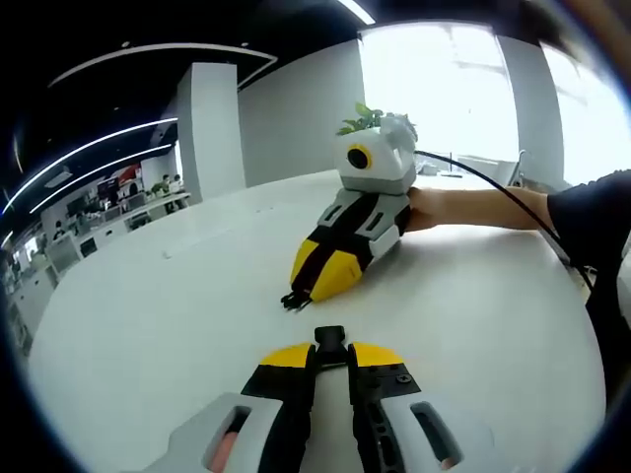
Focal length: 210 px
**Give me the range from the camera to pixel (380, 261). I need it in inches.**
8.7

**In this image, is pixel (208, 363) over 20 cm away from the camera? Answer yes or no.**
No

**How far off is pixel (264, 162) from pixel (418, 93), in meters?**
2.343

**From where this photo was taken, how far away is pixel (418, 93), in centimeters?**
166.6

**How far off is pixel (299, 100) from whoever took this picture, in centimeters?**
229.1

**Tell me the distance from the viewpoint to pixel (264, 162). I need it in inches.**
114.3

